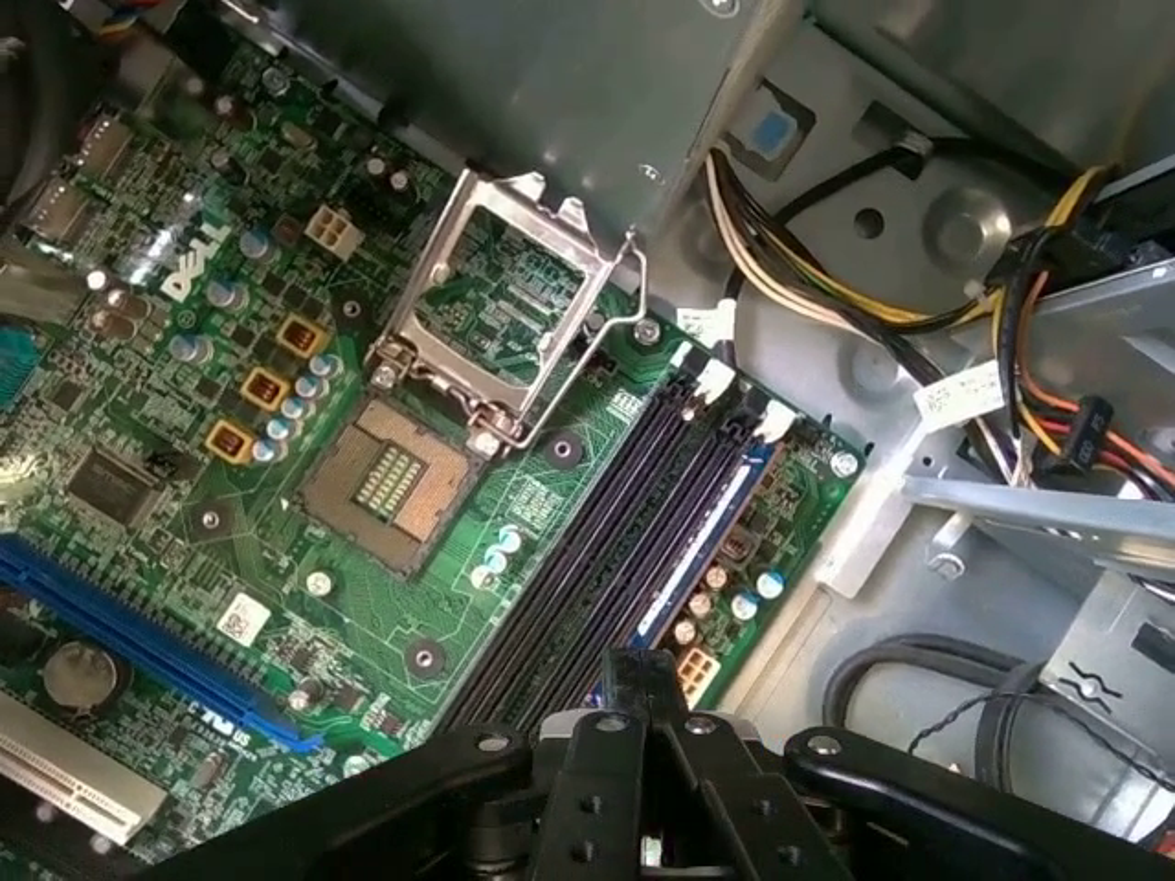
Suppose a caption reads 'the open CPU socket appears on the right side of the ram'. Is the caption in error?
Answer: yes
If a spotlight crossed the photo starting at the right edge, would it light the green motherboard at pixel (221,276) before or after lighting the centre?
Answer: after
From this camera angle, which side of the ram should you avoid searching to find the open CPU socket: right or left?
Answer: right
